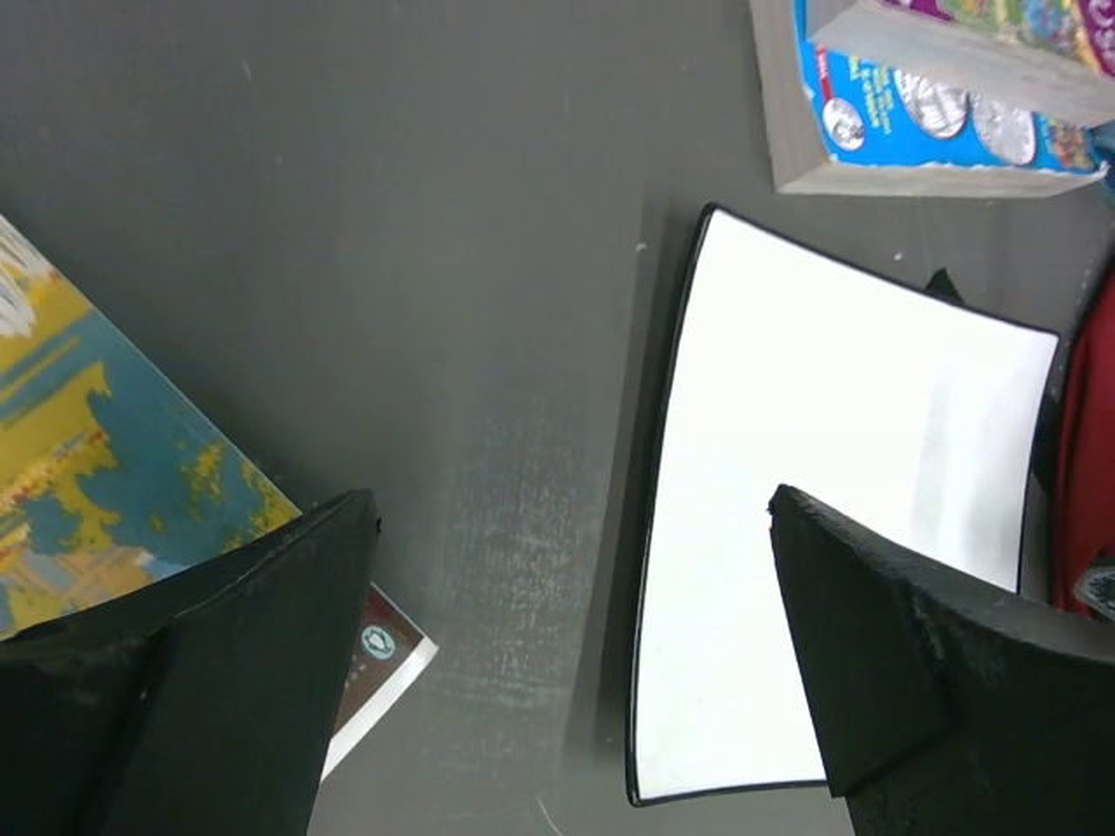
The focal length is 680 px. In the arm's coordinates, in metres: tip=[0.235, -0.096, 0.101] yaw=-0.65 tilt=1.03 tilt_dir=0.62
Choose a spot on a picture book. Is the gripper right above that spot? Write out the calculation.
Picture book: at (103, 455)
Where the gripper would land: (458, 497)
Gap right in the image ≈ -0.099 m
Gap up in the image ≈ 0.013 m
Image right, in the arm's axes = (cos(yaw), sin(yaw)) = (cos(-0.65), sin(-0.65)) = (0.796, -0.605)
Image up, in the arm's axes = (-sin(yaw), cos(yaw)) = (0.605, 0.796)
Move = gap right × image right + gap up × image up = -0.099 × (0.796, -0.605) + 0.013 × (0.605, 0.796) = (-0.071, 0.070) m
New position = tip + move = (0.235, -0.096) + (-0.071, 0.070) = (0.164, -0.026) m
Distance to move = √((-0.071)² + 0.070²) = 0.100 m
Lined up (within 0.02 m)? 0.100 ≥ 0.02, so no
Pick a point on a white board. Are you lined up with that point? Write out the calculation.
White board: at (767, 418)
Where the gripper would land: (458, 497)
Gap right in the image ≈ 0.118 m
Gap up in the image ≈ 0.030 m
Image right, in the arm's axes = (cos(yaw), sin(yaw)) = (cos(-0.65), sin(-0.65)) = (0.796, -0.605)
Image up, in the arm's axes = (-sin(yaw), cos(yaw)) = (0.605, 0.796)
Move = gap right × image right + gap up × image up = 0.118 × (0.796, -0.605) + 0.030 × (0.605, 0.796) = (0.112, -0.048) m
New position = tip + move = (0.235, -0.096) + (0.112, -0.048) = (0.347, -0.144) m
Distance to move = √(0.112² + (-0.048)²) = 0.122 m
Lined up (within 0.02 m)? 0.122 ≥ 0.02, so no
